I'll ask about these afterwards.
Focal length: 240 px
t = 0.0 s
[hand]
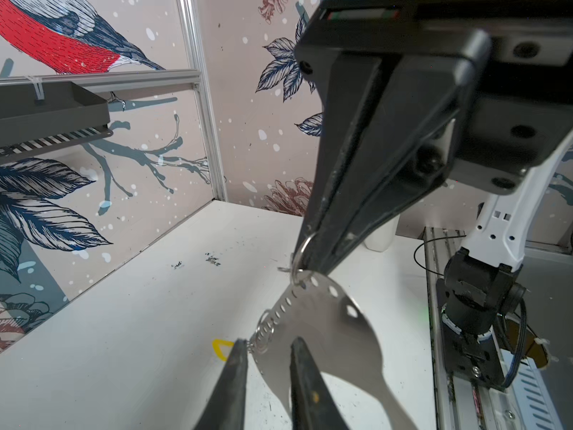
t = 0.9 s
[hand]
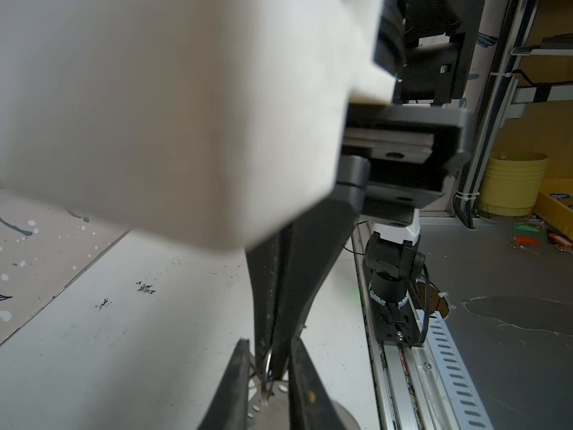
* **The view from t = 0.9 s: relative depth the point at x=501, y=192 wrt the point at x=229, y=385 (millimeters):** 582
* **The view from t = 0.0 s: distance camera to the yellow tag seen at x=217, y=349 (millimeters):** 424
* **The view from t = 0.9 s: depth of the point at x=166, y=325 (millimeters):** 474
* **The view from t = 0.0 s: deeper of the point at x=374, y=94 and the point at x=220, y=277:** point at x=220, y=277
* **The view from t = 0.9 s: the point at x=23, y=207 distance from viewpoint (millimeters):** 514
